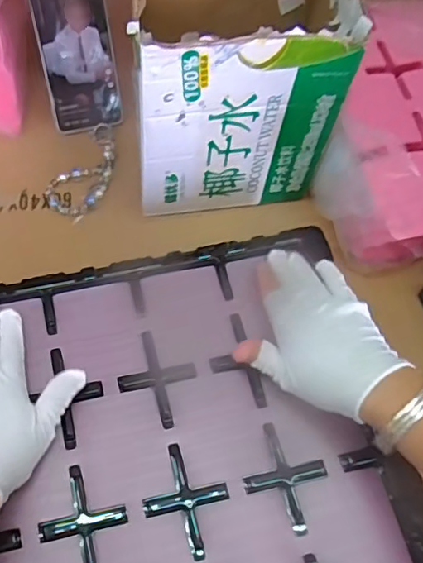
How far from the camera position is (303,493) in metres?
0.43

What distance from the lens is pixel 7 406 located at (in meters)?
0.40

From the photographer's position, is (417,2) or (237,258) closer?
(237,258)

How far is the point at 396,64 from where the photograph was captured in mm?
641

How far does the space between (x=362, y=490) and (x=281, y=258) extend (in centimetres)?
21.7

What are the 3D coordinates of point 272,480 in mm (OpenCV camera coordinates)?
(50, 161, 428)

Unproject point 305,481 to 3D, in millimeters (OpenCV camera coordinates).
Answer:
(76, 162, 430)

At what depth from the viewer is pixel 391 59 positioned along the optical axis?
0.64m

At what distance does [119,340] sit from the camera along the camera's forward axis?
47.9 centimetres

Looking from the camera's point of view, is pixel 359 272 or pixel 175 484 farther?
pixel 359 272

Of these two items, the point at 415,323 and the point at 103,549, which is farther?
the point at 415,323

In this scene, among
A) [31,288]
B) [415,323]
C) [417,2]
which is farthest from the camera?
[417,2]

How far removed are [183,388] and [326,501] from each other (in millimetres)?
147

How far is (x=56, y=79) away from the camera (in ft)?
2.00

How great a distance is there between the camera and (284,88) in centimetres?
48.7

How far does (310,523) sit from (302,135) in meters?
0.35

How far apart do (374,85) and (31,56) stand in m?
0.38

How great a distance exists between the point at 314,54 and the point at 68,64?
11.15 inches

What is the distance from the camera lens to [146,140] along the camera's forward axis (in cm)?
50.2

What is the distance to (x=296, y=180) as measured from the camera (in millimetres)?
595

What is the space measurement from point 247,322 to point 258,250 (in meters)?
0.07

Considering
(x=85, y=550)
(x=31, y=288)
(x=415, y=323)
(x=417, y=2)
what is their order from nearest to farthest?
(x=85, y=550) < (x=31, y=288) < (x=415, y=323) < (x=417, y=2)

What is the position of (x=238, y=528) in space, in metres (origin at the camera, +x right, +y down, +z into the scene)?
(0.022, 0.194, 0.410)
